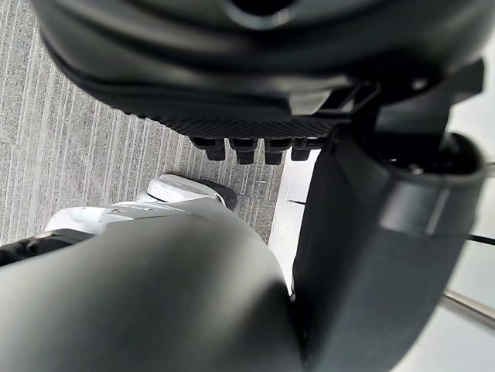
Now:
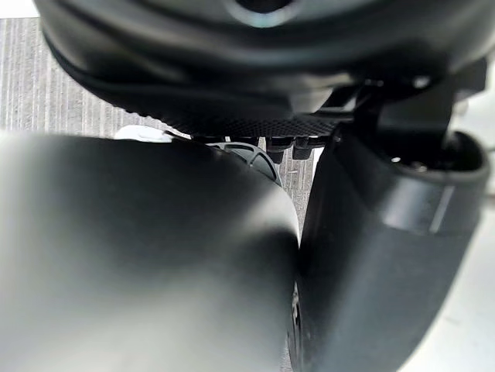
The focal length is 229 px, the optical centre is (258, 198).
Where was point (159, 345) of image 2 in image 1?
out of view
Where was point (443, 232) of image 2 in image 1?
on the gripper
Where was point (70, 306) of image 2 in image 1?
out of view
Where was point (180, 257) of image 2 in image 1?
out of view
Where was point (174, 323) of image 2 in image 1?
out of view
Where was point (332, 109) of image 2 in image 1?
on the gripper
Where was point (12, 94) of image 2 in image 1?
out of view
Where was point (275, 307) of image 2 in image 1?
out of view
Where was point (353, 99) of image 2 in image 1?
on the gripper
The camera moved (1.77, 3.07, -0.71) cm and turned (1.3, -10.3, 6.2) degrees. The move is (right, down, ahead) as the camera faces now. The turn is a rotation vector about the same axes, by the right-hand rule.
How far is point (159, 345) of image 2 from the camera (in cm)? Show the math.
Match in image 1: out of view, so can't triangulate
Estimated depth ~ 4.3 cm
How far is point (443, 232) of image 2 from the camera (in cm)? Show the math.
Match in image 1: it moves with the camera, so can't triangulate
Estimated depth ~ 4.2 cm
